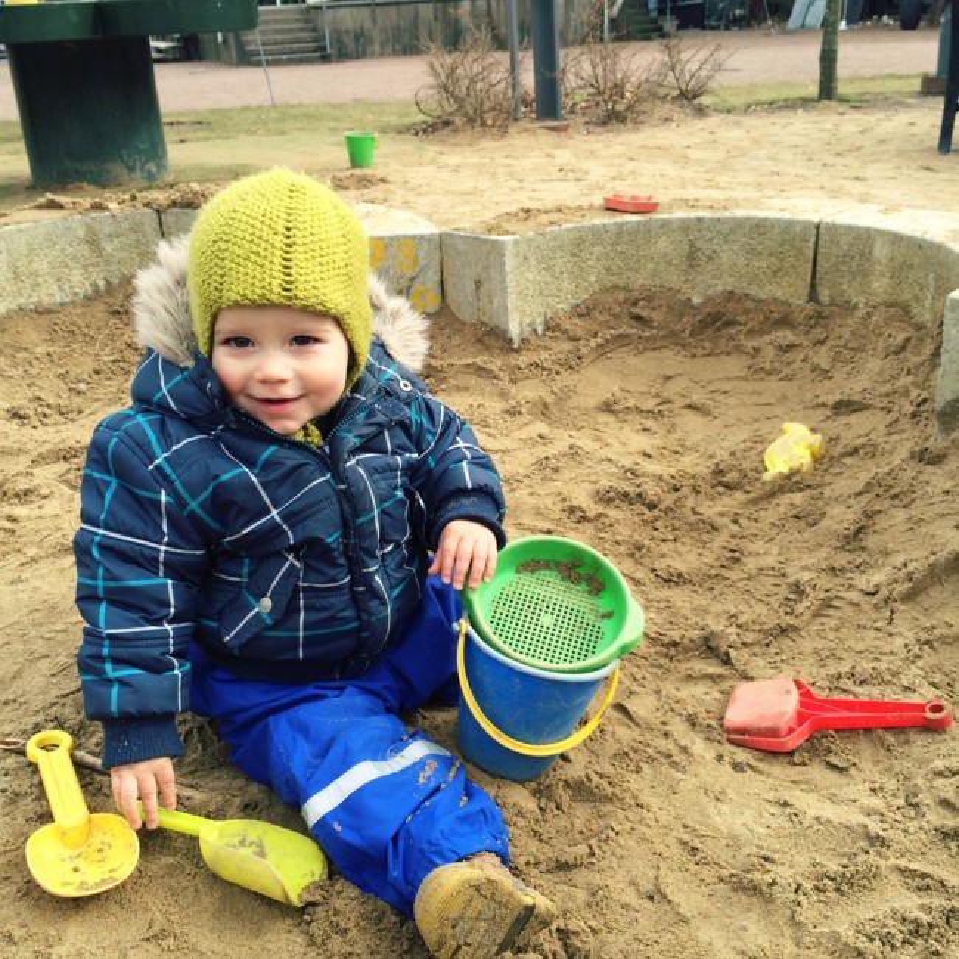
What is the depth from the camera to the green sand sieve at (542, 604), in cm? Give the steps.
Edge pixels: (462, 604), (639, 605)
True span parallel to the image plane: about 32.2 cm
Span in pixels = sqrt((639 - 462)^2 + (605 - 604)^2) = 177 px
Focal length: about 1050 px
Depth = focal length * true span / span in pixels = 1050 * 32.2 / 177 = 191.0 cm
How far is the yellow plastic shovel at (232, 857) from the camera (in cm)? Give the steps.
Edge pixels: (158, 813), (325, 879)
True span parallel to the image plane: about 29.3 cm
Span in pixels = sqrt((325 - 158)^2 + (879 - 813)^2) = 180 px
Depth = focal length * true span / span in pixels = 1050 * 29.3 / 180 = 170.9 cm
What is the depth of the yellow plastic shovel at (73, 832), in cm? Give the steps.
Edge pixels: (26, 743), (120, 885)
True span parallel to the image plane: about 28.4 cm
Span in pixels = sqrt((120 - 26)^2 + (885 - 743)^2) = 170 px
Depth = focal length * true span / span in pixels = 1050 * 28.4 / 170 = 175.4 cm
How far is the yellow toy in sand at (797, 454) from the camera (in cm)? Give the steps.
Edge pixels: (764, 451), (823, 451)
True span parallel to the image plane: about 17.6 cm
Span in pixels = 823 - 764 = 59 px
Depth = focal length * true span / span in pixels = 1050 * 17.6 / 59 = 313.2 cm
